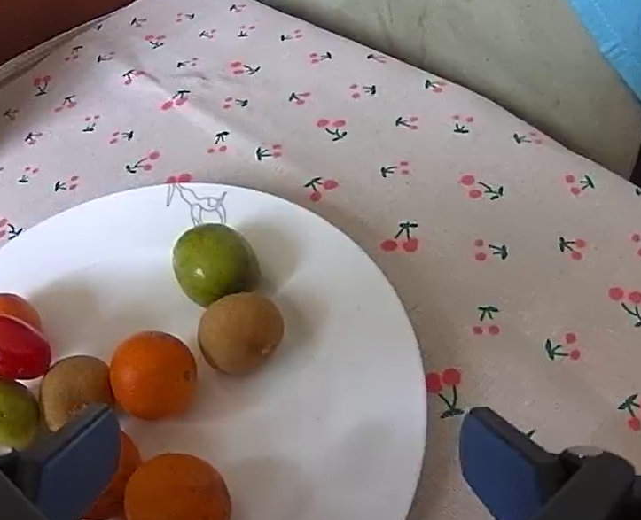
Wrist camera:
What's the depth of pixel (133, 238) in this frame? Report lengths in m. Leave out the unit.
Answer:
0.264
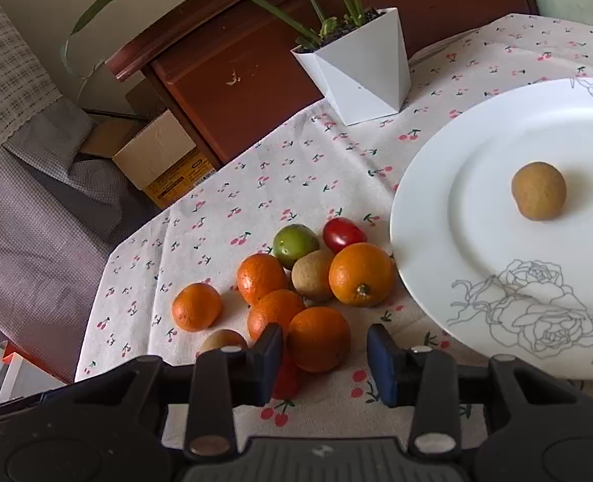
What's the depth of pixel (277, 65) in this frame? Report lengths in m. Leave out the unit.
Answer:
0.363
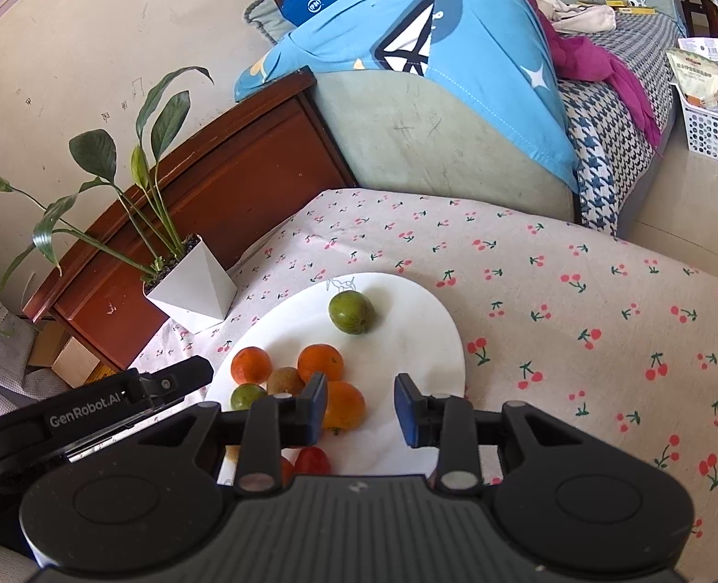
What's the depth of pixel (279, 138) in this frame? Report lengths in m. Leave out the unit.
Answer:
0.422
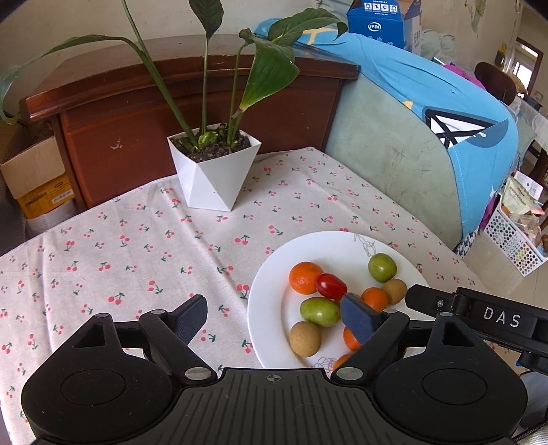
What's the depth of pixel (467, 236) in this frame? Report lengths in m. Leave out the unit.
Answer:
0.393
